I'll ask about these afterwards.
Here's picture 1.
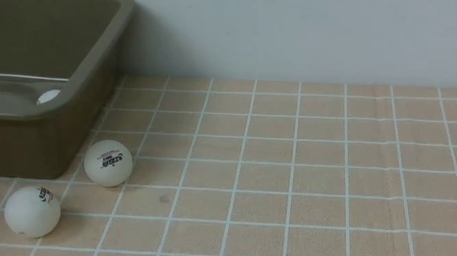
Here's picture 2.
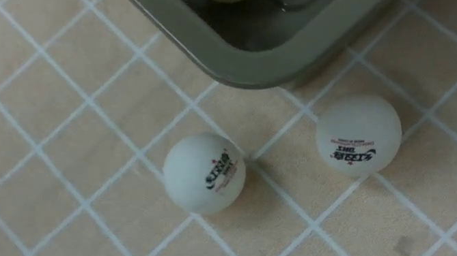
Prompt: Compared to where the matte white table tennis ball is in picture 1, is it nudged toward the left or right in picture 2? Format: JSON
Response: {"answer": "right"}

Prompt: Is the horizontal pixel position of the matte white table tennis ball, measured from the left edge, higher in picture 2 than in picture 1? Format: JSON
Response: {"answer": "yes"}

